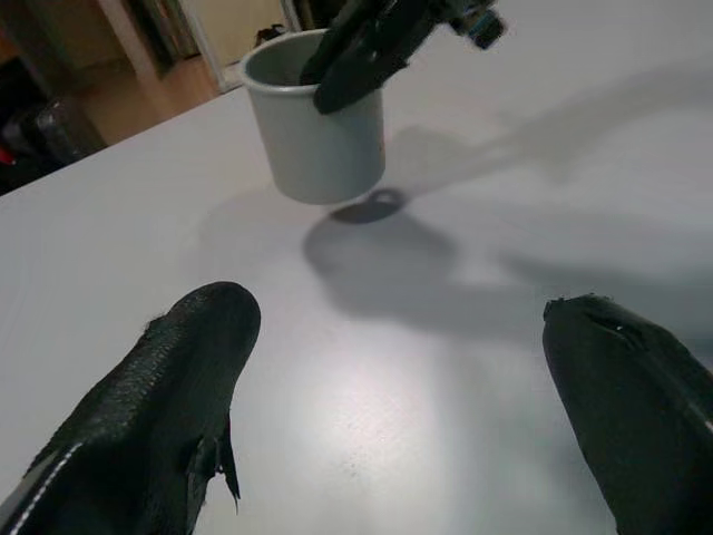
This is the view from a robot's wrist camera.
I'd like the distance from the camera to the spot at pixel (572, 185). The depth is 32 centimetres.
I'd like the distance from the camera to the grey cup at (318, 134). The depth is 28 centimetres.
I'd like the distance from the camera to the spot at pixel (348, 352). The depth is 25 centimetres.
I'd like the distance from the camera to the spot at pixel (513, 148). The depth is 37 centimetres.
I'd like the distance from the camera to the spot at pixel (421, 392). The depth is 23 centimetres.
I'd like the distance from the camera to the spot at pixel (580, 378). The depth is 9 centimetres.
